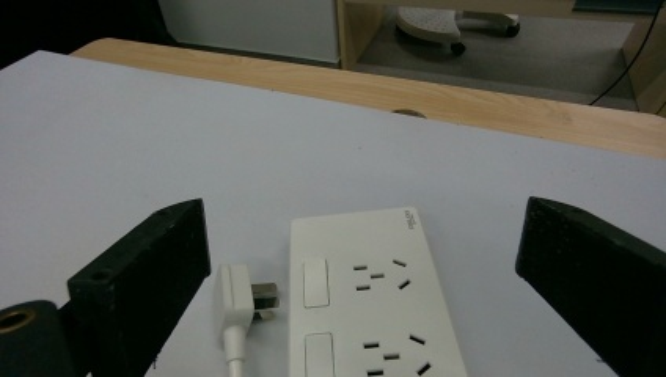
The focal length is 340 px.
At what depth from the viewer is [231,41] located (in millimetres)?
1583

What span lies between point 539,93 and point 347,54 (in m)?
0.83

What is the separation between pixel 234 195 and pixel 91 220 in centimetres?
11.6

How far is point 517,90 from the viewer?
1.43 meters

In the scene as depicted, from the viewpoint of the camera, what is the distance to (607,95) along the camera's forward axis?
136.8 cm

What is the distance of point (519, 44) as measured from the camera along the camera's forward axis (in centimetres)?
168.3

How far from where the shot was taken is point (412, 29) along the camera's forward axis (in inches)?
66.75

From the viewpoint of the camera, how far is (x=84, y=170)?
31.5 cm

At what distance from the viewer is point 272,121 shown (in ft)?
1.13

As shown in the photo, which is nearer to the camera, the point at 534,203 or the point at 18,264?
the point at 534,203

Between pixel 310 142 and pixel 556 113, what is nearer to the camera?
pixel 310 142

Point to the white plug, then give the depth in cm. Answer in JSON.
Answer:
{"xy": [239, 302], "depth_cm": 18.2}

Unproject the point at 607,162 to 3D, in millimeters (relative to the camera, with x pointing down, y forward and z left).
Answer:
(-21, 275, -223)

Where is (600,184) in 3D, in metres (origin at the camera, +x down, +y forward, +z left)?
(-0.003, 0.261, -0.207)

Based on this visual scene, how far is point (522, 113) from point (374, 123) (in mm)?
163

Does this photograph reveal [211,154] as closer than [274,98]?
Yes

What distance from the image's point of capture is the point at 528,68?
153.8 centimetres

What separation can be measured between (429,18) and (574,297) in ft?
6.31
